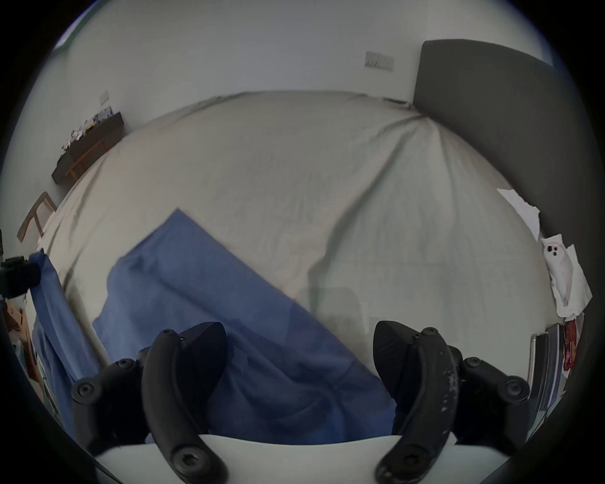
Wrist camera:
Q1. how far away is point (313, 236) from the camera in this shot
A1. 15.7 centimetres

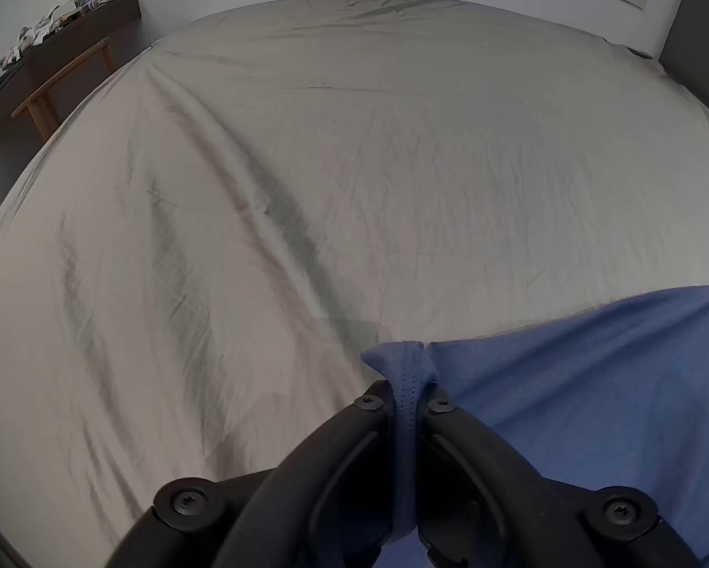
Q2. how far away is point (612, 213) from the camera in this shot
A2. 18.0 centimetres

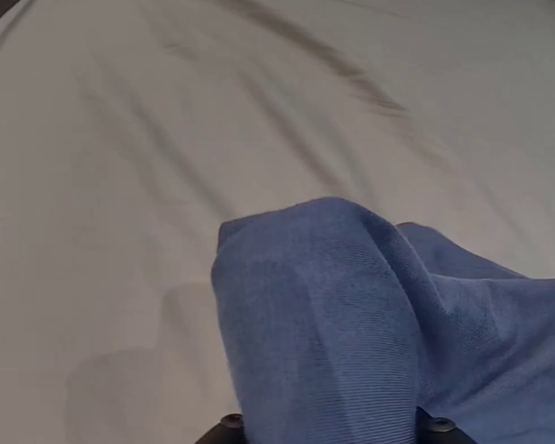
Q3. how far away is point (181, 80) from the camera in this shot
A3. 26.7 centimetres

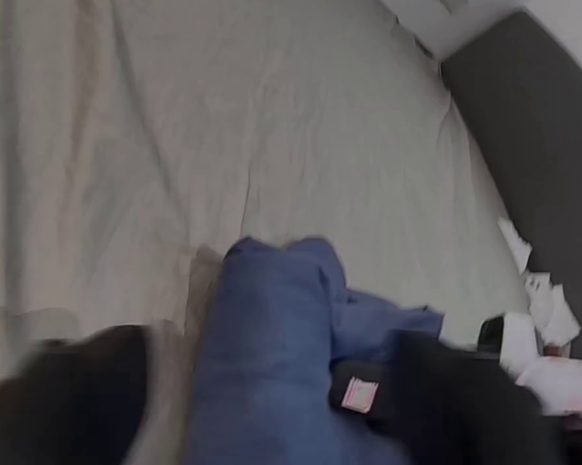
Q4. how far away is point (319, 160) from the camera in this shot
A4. 37.8 centimetres

